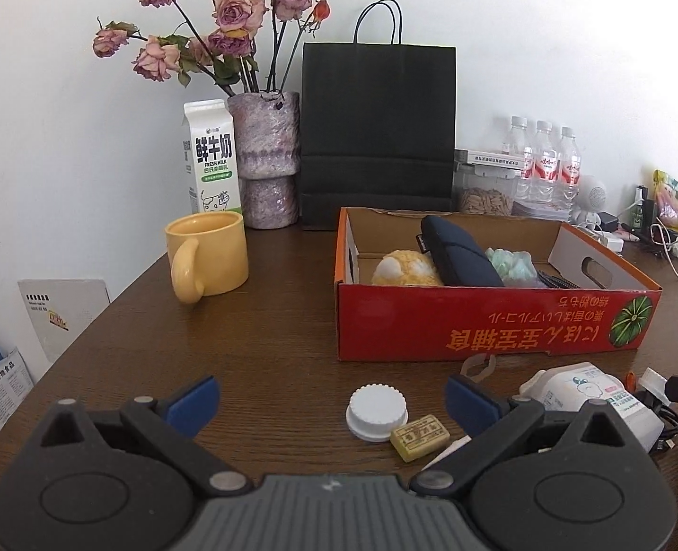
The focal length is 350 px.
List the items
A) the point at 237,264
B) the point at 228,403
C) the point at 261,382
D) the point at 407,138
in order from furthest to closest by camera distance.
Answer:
the point at 407,138, the point at 237,264, the point at 261,382, the point at 228,403

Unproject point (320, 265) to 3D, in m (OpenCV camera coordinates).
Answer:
(-0.025, -0.013, 0.463)

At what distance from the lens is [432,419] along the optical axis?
0.674 ft

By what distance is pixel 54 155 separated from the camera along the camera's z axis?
25.59 inches

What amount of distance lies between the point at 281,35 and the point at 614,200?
2.678 ft

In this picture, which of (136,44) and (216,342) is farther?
(136,44)

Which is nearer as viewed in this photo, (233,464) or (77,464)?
(77,464)

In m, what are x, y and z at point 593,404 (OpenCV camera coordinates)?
(0.074, 0.036, 0.078)

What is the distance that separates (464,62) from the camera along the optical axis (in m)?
0.576

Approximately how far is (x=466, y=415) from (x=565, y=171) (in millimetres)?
703

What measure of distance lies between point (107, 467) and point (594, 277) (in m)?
0.487

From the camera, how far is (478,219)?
45.1 cm

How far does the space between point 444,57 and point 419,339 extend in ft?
1.538

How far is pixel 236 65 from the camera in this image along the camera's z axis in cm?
48.1

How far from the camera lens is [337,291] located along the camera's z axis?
0.252 metres

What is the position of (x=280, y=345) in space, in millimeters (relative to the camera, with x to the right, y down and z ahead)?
(-51, 61, 301)

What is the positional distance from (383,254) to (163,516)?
0.448 meters

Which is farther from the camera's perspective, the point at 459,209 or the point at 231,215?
the point at 459,209

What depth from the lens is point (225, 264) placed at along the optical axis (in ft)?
1.248

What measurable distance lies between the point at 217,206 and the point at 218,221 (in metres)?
0.123

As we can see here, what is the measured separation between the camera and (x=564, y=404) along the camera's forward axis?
0.169 meters

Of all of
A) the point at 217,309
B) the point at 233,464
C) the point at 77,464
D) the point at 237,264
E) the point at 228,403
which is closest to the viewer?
the point at 77,464

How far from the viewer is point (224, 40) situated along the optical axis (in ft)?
1.318
